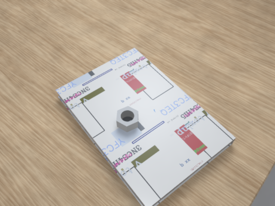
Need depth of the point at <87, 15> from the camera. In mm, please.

Looks like 621 millimetres.

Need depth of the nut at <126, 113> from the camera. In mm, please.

Looks like 431 millimetres.

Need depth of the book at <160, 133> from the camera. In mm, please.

Looks like 420 millimetres.

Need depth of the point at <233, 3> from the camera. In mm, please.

Looks like 647 millimetres.

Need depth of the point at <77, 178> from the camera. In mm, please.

Looks like 399 millimetres.

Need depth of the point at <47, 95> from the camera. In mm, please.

Looks like 487 millimetres.

